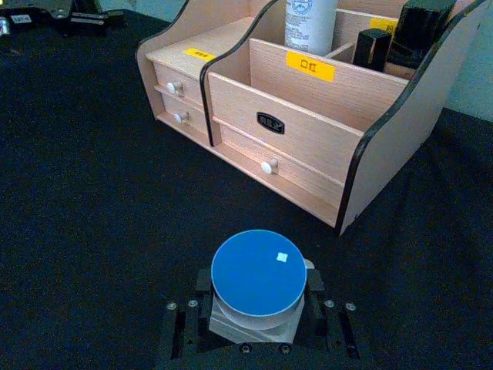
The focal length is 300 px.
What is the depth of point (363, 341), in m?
0.118
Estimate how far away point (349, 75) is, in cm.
24.1
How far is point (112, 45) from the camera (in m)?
0.615
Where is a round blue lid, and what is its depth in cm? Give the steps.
Location: (259, 270)
Opposite edges: (211, 273), (306, 273)
Size in the image = 306 - 211 = 95 px
Actual size: about 4.6 cm
Distance = focal length * actual size / size in the image = 300 * 4.6 / 95 = 14.5 cm
